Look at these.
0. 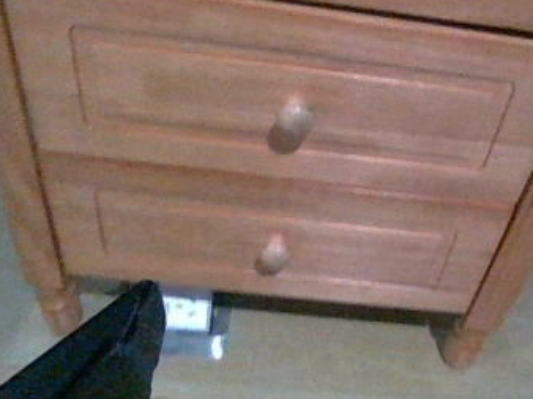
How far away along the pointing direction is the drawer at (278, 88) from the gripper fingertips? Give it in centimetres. 31.1
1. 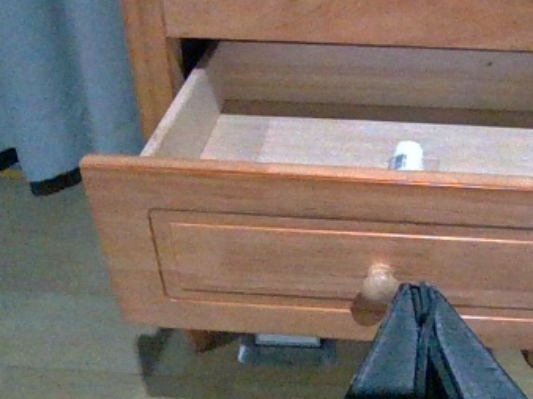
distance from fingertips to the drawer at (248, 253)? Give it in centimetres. 31.1
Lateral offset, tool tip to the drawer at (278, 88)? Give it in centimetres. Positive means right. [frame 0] -5.9
